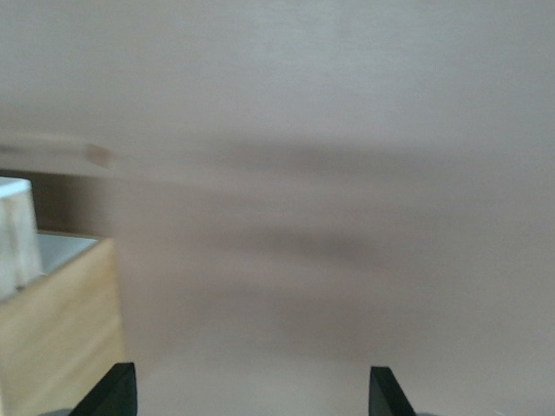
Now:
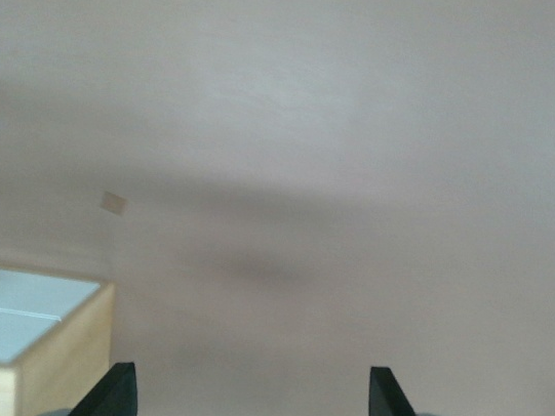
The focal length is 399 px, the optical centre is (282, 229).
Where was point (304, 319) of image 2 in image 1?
[308, 266]
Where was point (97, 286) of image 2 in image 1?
[90, 241]
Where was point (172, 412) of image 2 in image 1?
[186, 364]
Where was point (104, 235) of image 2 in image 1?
[94, 189]
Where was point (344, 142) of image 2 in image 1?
[334, 60]
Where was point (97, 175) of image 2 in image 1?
[78, 127]
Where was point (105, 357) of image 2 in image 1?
[111, 310]
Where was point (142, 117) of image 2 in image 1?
[110, 57]
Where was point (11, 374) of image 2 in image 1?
out of view
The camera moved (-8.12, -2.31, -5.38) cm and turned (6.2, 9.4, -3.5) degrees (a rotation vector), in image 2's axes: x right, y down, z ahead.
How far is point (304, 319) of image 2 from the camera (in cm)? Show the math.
Same point in image 1: (308, 266)
Lens distortion: small
With the camera's turn undone = (308, 266) rotated by (-6.2, -9.4, 3.5) degrees = (239, 310)
Parallax in x = 239 - 304 = -65 px
Pixels from centre = 239 - 282 = -43 px
Depth = (focal length × move right - pixels from centre × move ahead) / parallax = (399 × (-8.12) - (-43) × (-5.38)) / (-65) = (-3239.88 - 231.34) / (-65) = -3471.22 / (-65) = 53.4 cm
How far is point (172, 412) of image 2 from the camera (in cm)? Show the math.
Same point in image 1: (186, 364)
Lens distortion: small
With the camera's turn undone = (186, 364) rotated by (-6.2, -9.4, 3.5) degrees = (96, 415)
Parallax in x = 96 - 172 = -76 px
Pixels from centre = 96 - 282 = -186 px
Depth = (focal length × move right - pixels from centre × move ahead) / parallax = (399 × (-8.12) - (-186) × (-5.38)) / (-76) = (-3239.88 - 1000.68) / (-76) = -4240.56 / (-76) = 55.8 cm
